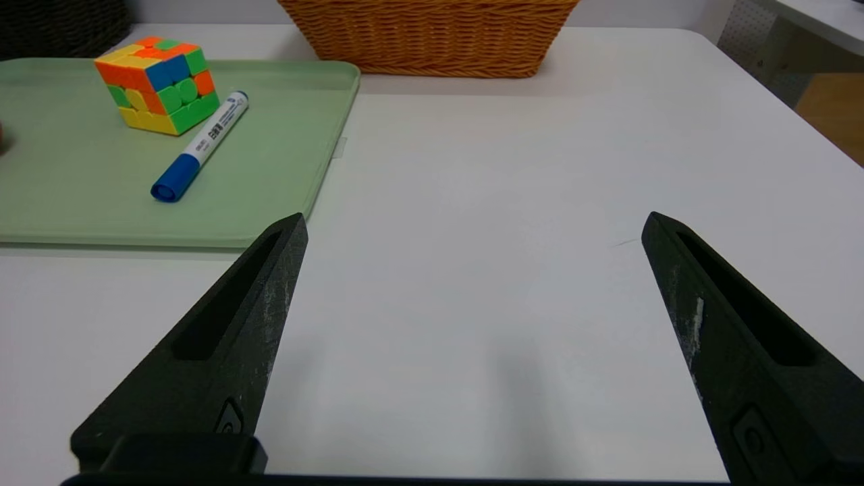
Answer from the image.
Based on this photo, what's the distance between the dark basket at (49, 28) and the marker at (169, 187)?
About 31.4 cm.
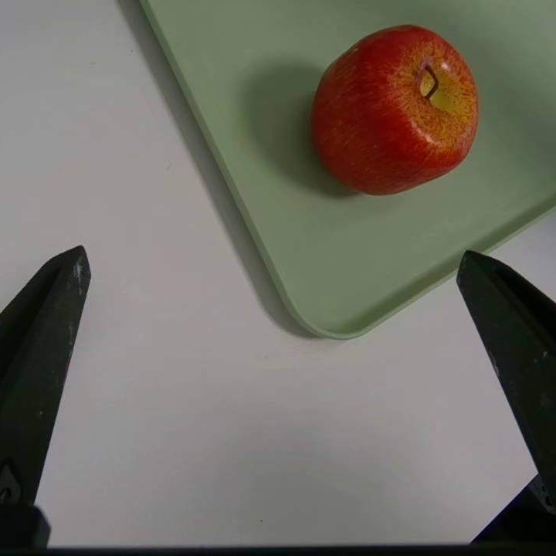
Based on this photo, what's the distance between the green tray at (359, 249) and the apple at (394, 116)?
About 8.2 cm.
